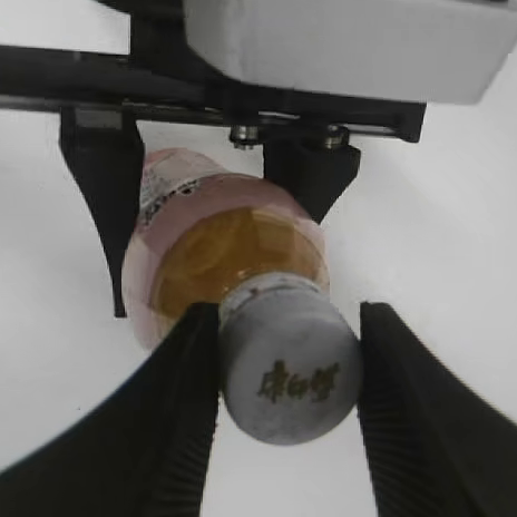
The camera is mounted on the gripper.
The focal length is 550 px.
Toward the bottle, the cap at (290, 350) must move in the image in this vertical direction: up.
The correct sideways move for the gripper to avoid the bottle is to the right.
